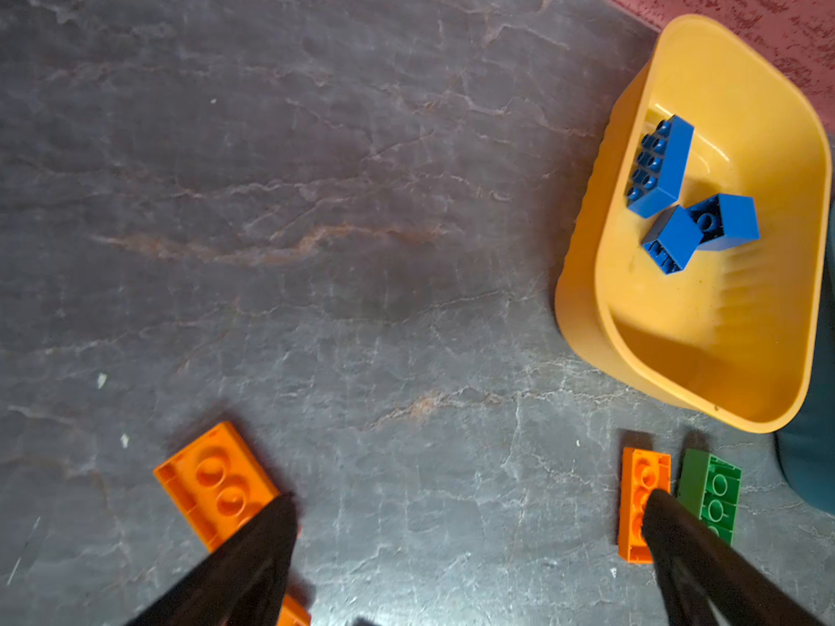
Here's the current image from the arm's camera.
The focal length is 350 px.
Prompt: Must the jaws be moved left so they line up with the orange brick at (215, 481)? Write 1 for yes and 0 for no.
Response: 1

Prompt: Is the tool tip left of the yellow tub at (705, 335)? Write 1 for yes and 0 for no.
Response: 1

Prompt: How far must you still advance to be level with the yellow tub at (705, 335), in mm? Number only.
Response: 179

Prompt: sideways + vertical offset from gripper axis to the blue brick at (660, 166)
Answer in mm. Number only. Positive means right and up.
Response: 140, 61

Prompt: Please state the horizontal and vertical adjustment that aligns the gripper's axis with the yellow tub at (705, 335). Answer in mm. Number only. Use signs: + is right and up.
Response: 190, -55

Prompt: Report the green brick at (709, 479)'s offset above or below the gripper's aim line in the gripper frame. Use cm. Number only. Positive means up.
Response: -11.8

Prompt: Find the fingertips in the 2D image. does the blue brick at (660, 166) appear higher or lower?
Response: higher

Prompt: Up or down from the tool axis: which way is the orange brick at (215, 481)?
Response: down

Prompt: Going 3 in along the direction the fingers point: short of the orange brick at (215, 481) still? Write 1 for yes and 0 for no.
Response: 0

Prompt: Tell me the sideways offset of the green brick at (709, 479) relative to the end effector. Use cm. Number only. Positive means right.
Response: 16.7

